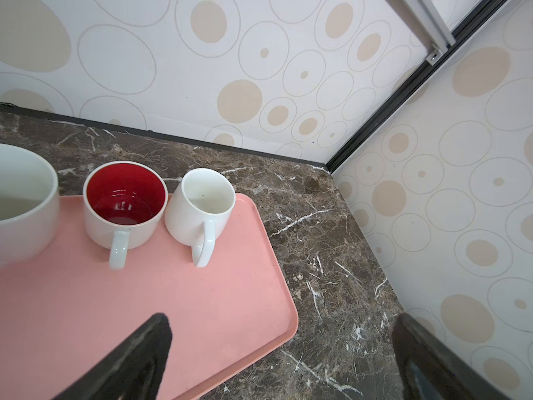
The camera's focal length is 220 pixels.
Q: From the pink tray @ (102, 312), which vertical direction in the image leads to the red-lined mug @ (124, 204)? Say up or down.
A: up
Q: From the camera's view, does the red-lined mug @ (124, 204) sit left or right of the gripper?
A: left
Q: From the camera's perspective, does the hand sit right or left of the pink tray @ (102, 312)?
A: right
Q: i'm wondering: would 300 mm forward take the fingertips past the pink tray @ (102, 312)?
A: yes
